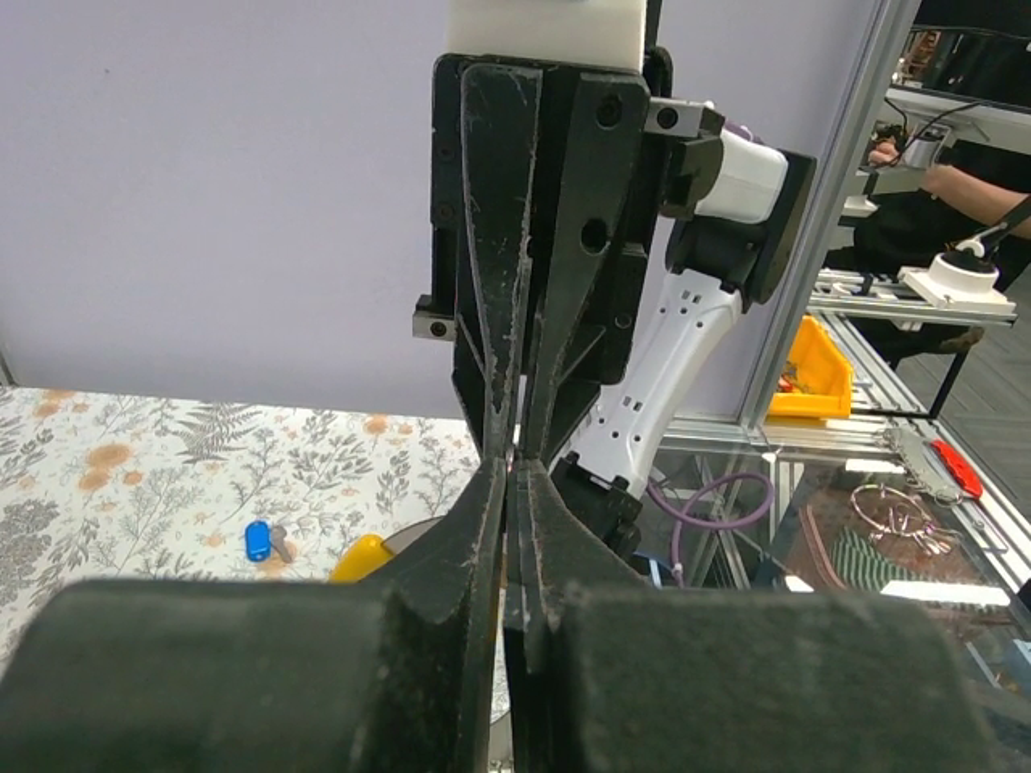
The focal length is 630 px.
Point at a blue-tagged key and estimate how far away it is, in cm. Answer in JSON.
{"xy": [255, 535], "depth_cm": 61.5}
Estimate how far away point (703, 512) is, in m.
0.722
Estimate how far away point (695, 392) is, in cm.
84.8
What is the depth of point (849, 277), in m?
1.311
